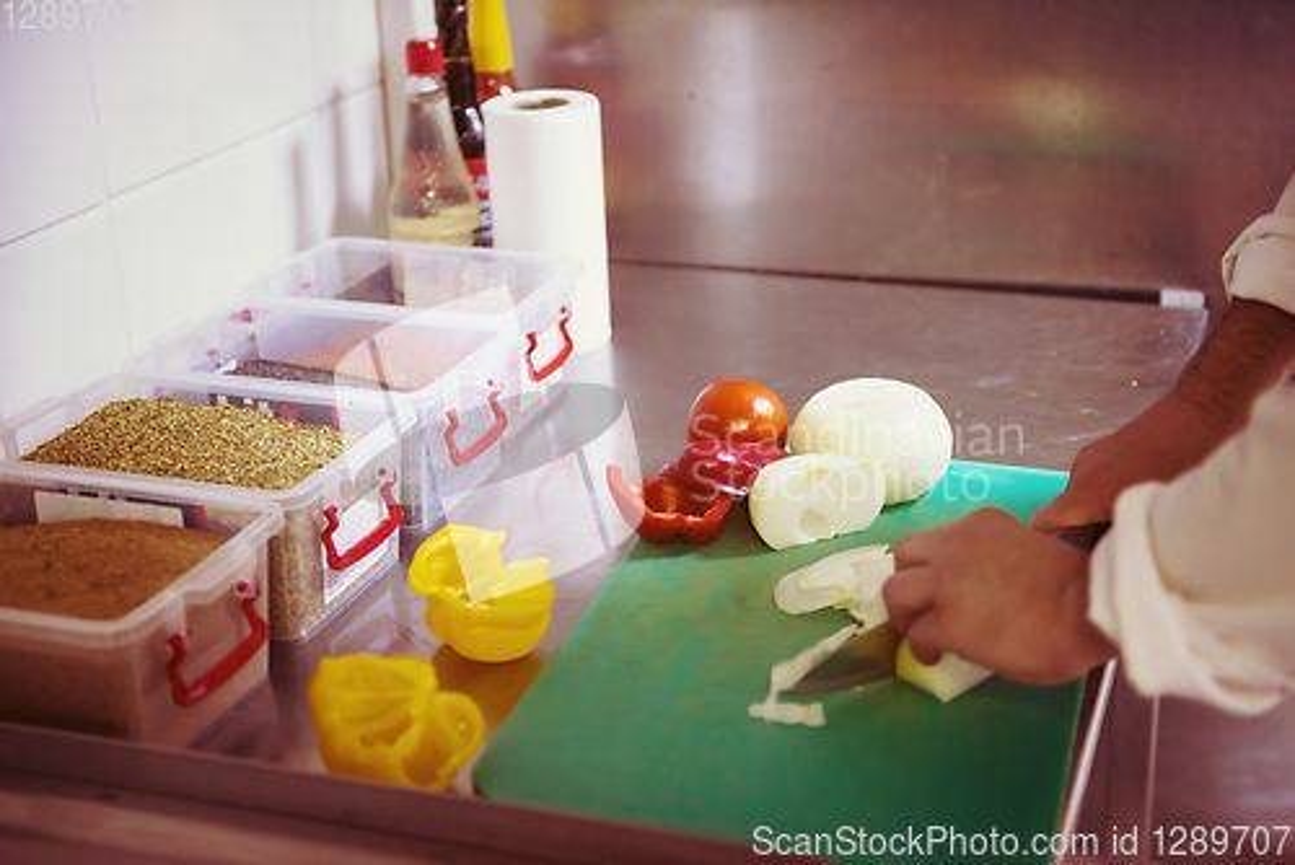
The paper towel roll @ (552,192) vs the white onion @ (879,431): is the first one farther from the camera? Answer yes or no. Yes.
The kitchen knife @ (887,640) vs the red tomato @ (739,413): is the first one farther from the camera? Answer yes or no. No.
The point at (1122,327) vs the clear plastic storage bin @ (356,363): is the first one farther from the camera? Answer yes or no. Yes.
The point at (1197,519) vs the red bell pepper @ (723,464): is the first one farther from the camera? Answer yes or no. No.
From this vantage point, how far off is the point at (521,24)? Approx. 1.553 meters.
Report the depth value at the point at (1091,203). Approx. 1.480 meters.
